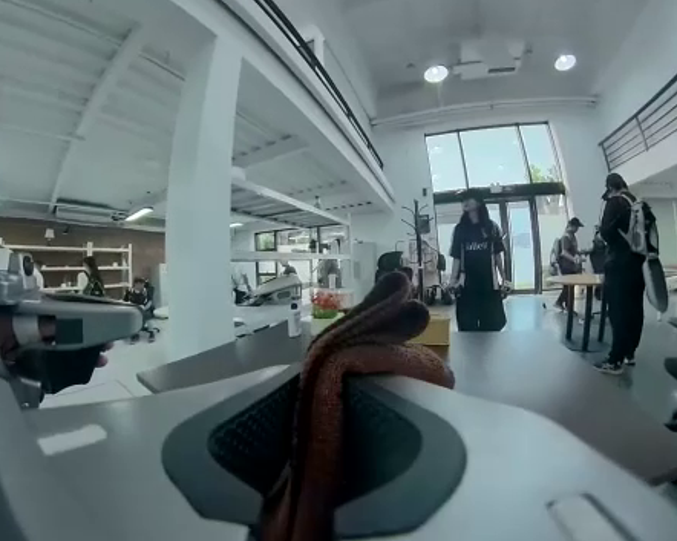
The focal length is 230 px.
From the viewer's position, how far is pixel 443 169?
5319 mm

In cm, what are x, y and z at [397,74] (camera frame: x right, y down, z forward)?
(146.3, -460.3, 432.2)

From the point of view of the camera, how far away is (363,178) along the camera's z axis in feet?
11.679

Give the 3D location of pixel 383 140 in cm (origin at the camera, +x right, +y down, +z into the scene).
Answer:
(125.9, -350.8, 565.9)

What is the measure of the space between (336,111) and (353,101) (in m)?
3.007

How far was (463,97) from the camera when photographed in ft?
14.374

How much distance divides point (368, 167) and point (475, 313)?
2.980 metres

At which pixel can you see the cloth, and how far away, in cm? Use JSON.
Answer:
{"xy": [336, 413], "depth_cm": 9.4}

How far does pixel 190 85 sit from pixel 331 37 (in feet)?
13.305

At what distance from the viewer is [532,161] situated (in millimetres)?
4378

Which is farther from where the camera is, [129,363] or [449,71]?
[449,71]

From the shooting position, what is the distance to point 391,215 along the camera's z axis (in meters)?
5.685

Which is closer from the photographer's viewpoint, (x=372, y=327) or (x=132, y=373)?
(x=372, y=327)

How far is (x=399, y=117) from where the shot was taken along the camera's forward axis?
5.159m

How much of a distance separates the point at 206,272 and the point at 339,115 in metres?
2.298

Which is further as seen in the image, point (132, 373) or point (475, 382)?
point (132, 373)

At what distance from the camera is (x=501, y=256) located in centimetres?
156.8

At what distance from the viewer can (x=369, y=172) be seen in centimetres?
383.5
